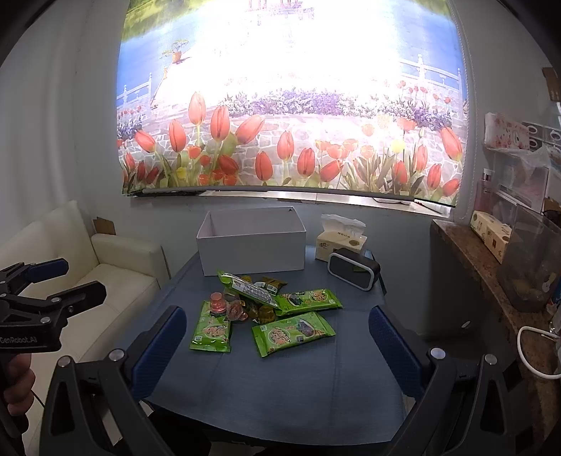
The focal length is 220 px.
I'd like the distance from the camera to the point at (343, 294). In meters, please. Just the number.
0.511
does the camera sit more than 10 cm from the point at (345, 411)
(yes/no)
yes
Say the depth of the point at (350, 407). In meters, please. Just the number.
0.250
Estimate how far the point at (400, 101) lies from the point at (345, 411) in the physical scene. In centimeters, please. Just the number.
81.7
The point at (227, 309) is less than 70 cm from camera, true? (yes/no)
yes
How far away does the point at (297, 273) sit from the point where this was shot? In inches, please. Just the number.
23.6
